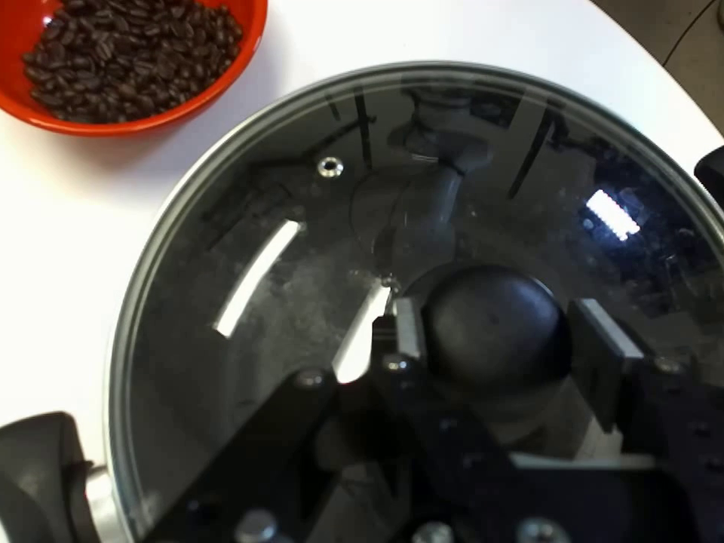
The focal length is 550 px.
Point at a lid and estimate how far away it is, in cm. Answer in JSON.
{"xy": [422, 168], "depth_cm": 23.5}
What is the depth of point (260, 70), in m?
0.356
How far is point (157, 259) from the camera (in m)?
0.201
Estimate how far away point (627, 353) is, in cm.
13.3
